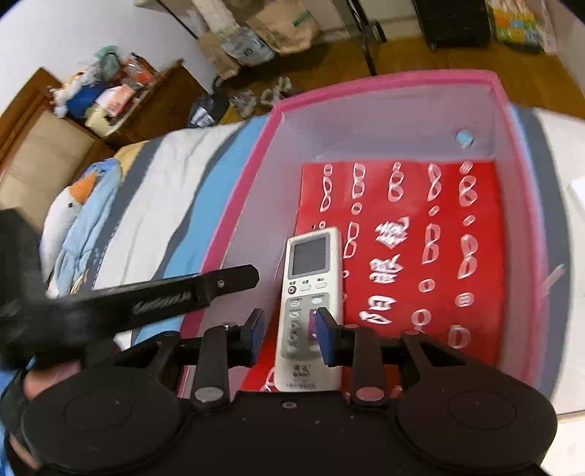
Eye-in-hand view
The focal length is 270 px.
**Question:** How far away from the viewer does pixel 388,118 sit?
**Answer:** approximately 21.5 cm

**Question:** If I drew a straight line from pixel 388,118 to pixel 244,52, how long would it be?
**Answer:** approximately 138.7 cm

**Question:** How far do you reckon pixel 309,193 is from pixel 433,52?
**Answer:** approximately 129.7 cm

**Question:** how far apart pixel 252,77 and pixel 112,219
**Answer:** approximately 138.9 cm

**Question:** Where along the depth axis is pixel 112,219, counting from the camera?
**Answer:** approximately 62.5 cm

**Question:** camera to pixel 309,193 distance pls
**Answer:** approximately 28.4 cm

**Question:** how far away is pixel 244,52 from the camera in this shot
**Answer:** approximately 114.9 cm

